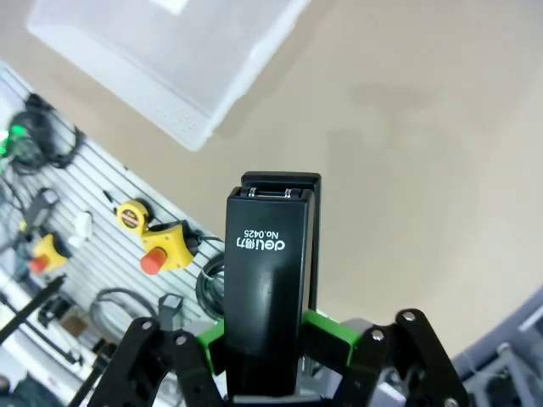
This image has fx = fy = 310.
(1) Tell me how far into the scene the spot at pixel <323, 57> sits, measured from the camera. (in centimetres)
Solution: 28.4
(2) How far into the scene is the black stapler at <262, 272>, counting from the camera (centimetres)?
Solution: 9.9
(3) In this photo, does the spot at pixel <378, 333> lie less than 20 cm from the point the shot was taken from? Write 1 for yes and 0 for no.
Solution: 1
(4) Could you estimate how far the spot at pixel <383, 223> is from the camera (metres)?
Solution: 0.347
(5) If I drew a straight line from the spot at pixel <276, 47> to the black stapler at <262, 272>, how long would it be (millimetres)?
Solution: 266
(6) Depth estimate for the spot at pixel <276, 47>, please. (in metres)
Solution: 0.287
